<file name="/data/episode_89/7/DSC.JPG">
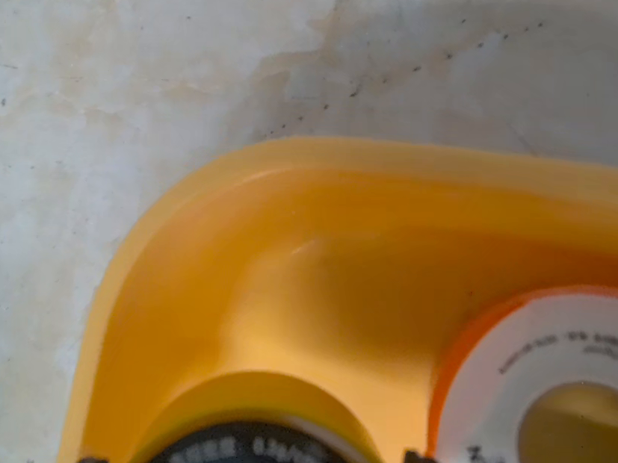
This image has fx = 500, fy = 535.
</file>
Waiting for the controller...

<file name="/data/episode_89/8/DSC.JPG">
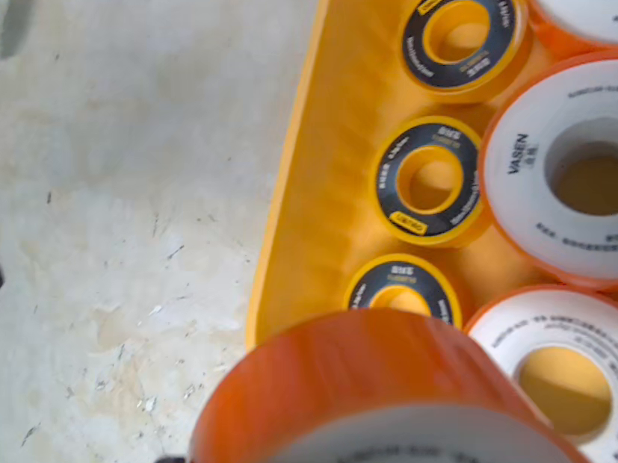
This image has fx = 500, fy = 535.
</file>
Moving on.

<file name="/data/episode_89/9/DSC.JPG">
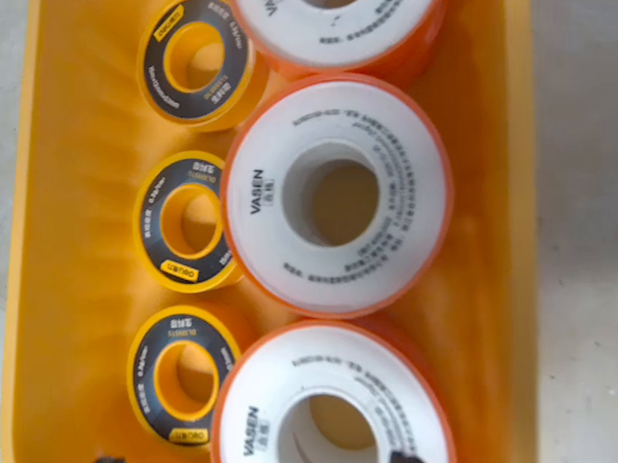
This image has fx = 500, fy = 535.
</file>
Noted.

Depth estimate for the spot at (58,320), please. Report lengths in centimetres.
17.8
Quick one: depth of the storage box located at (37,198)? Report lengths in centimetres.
16.8
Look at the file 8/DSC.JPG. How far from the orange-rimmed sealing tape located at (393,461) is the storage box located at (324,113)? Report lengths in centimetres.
16.1
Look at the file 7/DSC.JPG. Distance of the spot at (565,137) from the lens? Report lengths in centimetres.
15.7
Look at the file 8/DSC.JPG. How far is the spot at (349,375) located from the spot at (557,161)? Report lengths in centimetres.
14.4
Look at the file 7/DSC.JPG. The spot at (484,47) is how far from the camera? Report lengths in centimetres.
16.3
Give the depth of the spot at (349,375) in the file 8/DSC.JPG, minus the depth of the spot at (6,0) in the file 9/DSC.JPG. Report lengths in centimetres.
-17.4
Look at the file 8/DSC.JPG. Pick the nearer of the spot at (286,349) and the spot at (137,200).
spot at (286,349)
